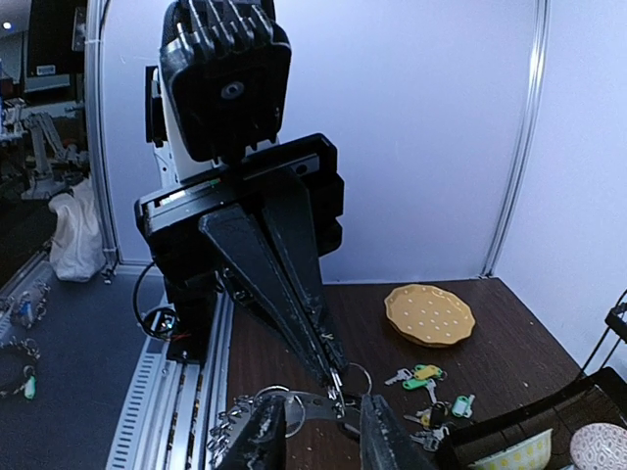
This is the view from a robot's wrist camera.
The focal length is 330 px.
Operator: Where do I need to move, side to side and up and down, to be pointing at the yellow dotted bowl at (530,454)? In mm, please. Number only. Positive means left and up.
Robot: (-238, -249)
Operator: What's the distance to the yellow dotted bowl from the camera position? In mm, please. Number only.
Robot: 263
